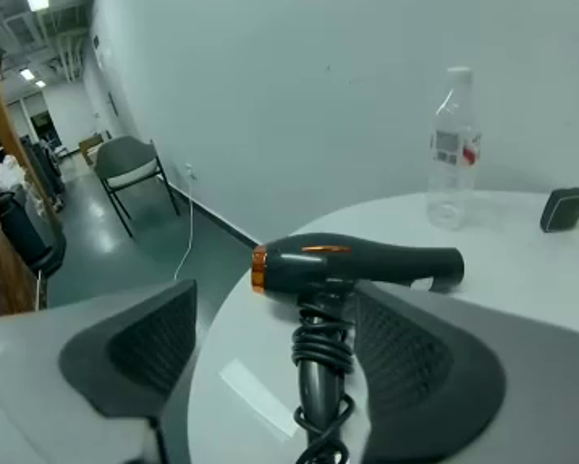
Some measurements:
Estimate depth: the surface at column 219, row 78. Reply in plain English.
Maybe 79 centimeters.
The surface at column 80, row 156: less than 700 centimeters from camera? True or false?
True.
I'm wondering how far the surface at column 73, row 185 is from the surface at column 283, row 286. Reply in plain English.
Roughly 454 centimeters.
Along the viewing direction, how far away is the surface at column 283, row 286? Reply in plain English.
I'd say 26 centimeters.
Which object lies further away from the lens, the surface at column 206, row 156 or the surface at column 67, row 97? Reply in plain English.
The surface at column 67, row 97 is more distant.
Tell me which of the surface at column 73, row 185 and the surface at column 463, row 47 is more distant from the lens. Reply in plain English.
The surface at column 73, row 185, it's more distant.
